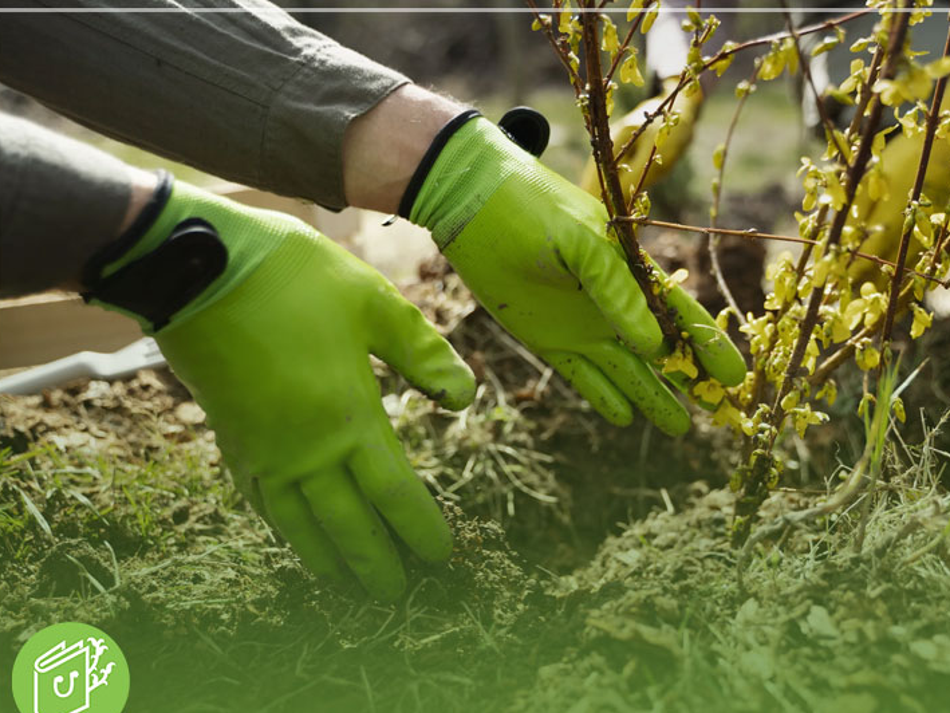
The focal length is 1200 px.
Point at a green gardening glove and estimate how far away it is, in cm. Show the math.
Position in the image: (290, 373)
Endpoints: (161, 188), (426, 558)
Size in pixels = √((426 − 161)² + (558 − 188)²) = 455 px
Physical size ≈ 24.1 cm
Distance from the camera = focal length × physical size ÷ size in pixels = 1200 × 24.1 ÷ 455 = 63.6 cm
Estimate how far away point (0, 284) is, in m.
0.579
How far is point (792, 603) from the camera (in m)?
0.573
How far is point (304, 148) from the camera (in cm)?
66.2
